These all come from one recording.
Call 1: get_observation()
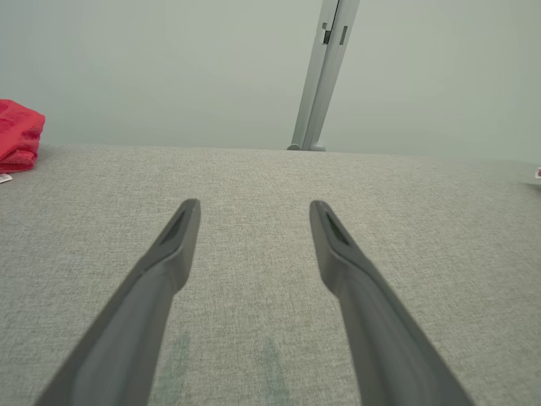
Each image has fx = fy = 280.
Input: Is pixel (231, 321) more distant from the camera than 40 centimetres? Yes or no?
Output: no
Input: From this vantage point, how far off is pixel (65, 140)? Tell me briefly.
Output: Approximately 55.3 centimetres.
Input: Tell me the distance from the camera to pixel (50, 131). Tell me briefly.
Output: 53.5 centimetres from the camera.
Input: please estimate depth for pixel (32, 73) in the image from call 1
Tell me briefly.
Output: Approximately 46.5 centimetres.
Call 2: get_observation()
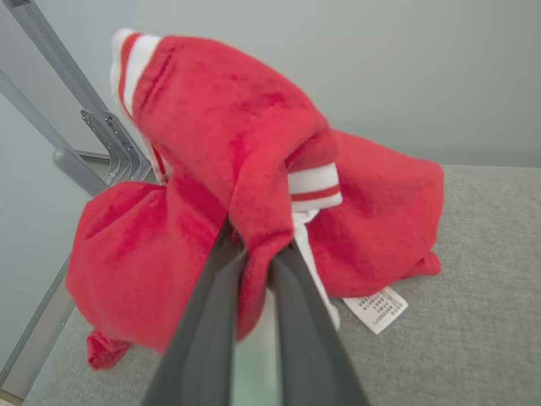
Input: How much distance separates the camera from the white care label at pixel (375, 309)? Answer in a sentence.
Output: That's 15.9 centimetres.
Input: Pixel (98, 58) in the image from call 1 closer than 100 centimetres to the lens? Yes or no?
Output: yes
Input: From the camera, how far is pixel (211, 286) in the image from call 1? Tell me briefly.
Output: 17.6 centimetres from the camera.
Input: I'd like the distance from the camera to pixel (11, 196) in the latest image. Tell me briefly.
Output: Depth: 44.1 centimetres.
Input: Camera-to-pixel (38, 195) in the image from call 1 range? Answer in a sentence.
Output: That's 21.5 centimetres.
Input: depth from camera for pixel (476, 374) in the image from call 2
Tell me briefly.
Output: About 13.5 centimetres from the camera.
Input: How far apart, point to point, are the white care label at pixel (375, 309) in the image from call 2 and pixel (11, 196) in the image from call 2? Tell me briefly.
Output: approx 59.4 centimetres
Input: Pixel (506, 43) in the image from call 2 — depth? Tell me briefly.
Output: About 35.2 centimetres.
